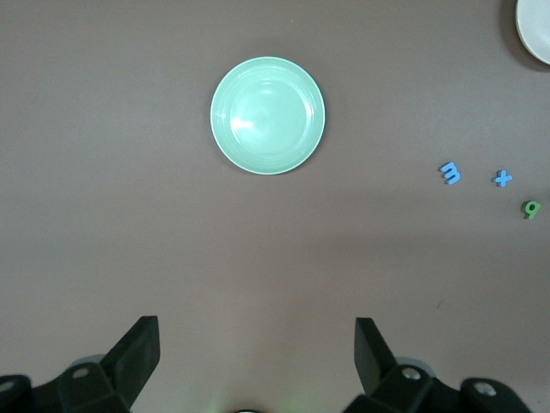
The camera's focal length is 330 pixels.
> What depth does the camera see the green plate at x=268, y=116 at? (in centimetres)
It's about 60.2 cm away.
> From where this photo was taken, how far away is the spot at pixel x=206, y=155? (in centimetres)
It's about 61.7 cm away.
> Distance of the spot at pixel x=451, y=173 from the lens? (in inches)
Close to 24.1 in.
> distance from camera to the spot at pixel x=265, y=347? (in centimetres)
Approximately 67.6 cm.
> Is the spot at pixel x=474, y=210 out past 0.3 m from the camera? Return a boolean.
true
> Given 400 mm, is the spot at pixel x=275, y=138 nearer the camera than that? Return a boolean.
false
